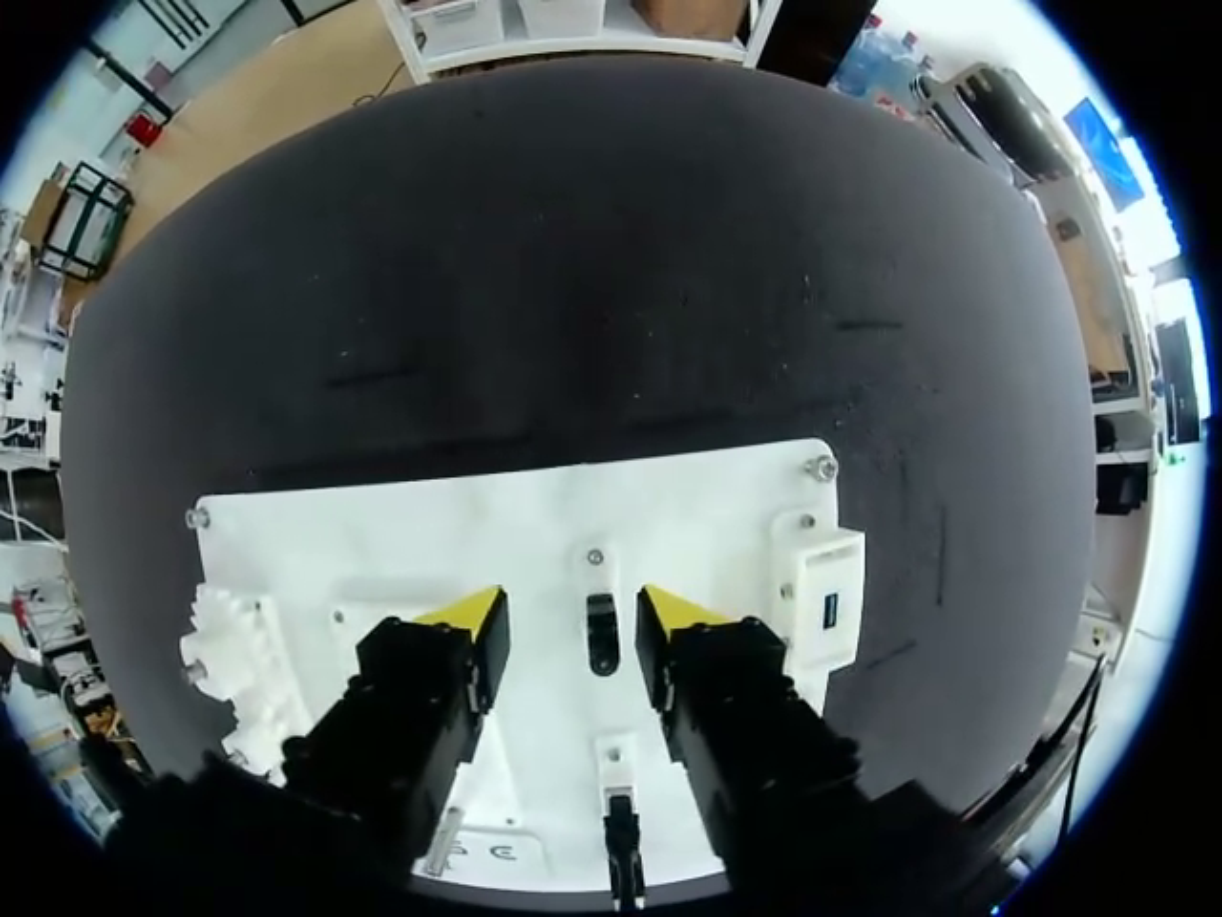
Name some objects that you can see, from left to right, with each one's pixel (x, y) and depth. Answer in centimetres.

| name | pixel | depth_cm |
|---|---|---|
| white plastic board | [294, 581] | 13.0 |
| metal screw | [823, 469] | 12.9 |

